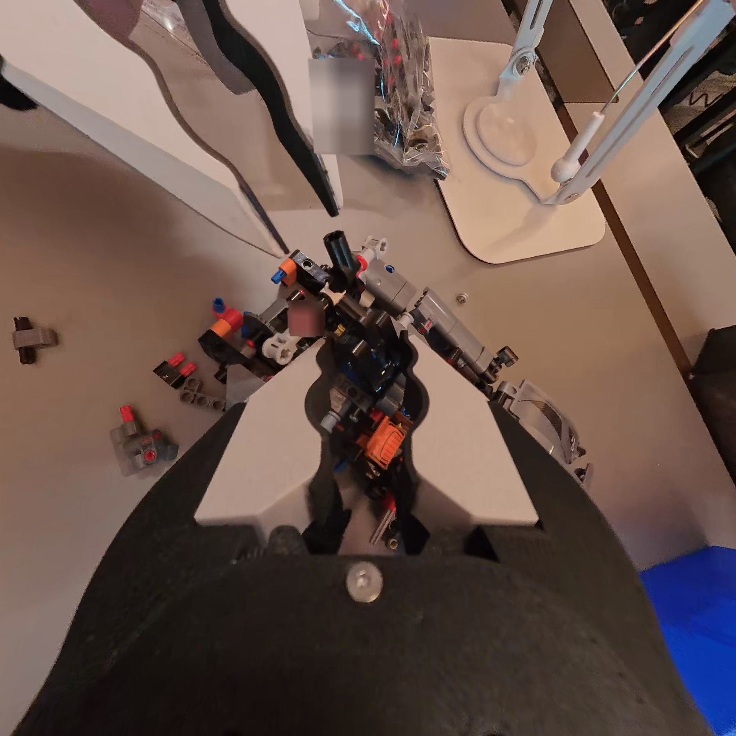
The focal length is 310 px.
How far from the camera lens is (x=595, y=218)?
0.294m

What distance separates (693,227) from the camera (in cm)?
34.2

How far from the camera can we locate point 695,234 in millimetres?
341

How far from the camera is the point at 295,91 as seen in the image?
8.5cm

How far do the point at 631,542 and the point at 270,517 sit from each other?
291 millimetres

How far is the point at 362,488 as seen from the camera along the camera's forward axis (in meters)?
0.186

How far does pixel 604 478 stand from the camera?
23.7 centimetres

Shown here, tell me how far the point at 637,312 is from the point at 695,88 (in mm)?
1940

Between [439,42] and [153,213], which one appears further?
[439,42]

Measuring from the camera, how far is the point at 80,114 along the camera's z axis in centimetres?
6.9

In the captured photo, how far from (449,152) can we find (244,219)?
243mm

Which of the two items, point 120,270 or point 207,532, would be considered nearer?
point 207,532

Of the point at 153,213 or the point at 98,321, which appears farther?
the point at 153,213

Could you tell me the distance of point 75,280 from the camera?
16.9cm

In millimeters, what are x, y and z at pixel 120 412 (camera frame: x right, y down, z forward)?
(-125, 23, 156)

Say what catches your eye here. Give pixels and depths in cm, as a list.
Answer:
- parts bag (406, 99): 21.9 cm
- half-built Lego Technic model (359, 319): 12.2 cm
- beige table (99, 238): 17.6 cm
- orange-and-blue pin (285, 272): 18.1 cm

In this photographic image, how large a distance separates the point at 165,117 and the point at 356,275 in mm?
76

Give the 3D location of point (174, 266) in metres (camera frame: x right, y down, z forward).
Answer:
(-0.116, -0.061, 0.185)
